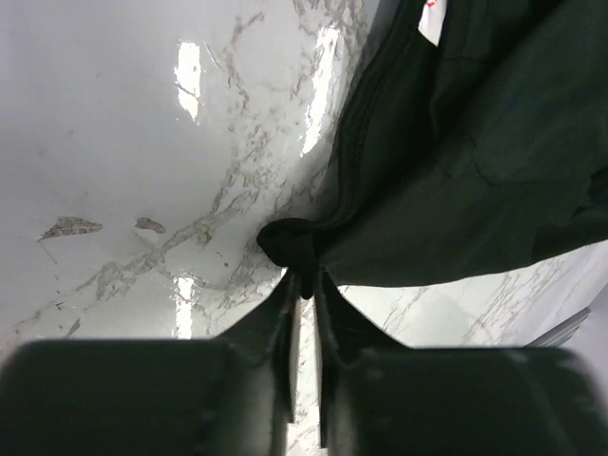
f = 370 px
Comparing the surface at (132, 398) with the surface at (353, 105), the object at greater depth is the surface at (353, 105).
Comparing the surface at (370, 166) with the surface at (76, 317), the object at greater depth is the surface at (370, 166).
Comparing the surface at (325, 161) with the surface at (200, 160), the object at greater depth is the surface at (325, 161).
